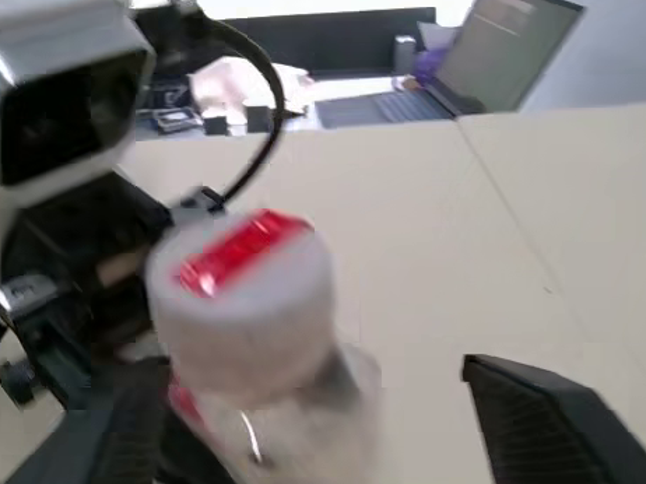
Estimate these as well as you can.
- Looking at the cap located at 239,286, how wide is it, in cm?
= 3.5
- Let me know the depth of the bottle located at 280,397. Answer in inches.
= 4.3
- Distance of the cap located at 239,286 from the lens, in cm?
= 10.0
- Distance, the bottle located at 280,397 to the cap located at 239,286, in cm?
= 2.4
